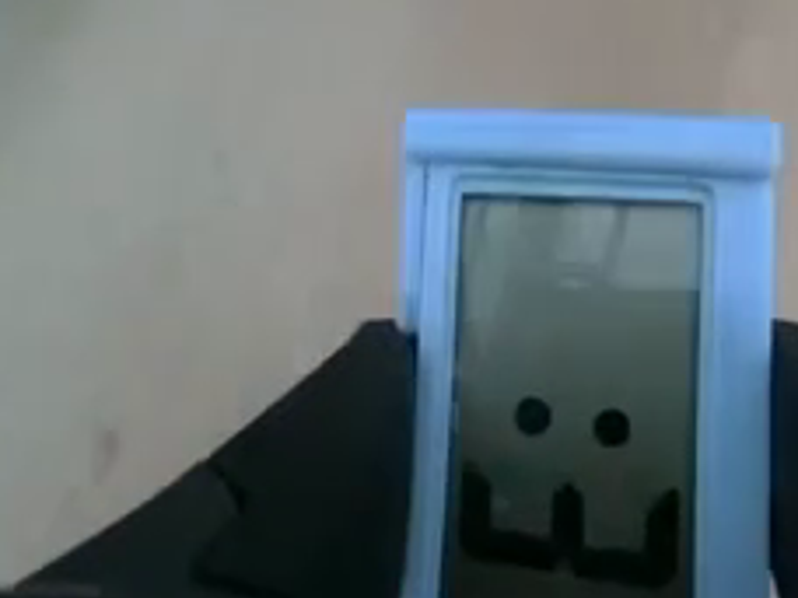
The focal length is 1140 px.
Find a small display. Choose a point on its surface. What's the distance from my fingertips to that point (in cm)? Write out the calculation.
Where the fingertips would meet: pixel (577, 373), depth ~ 11.0 cm
Small display: pixel (568, 578), depth ~ 9.2 cm
Ahead = object depth - fingertip depth = 9.2 - 11.0 = -1.8 cm
Right of the fingertips ~ -0.2 cm
Down from the fingertips ~ 1.4 cm
Straight-line distance = sqrt(ahead**2 + right**2 + down**2) = sqrt((-1.8)**2 + (-0.2)**2 + 1.4**2) = 2.3 cm
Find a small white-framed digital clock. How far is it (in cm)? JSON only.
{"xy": [582, 215], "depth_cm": 9.9}
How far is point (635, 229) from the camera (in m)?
0.10
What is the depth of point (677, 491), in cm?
9.3
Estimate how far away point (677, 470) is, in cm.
9.4
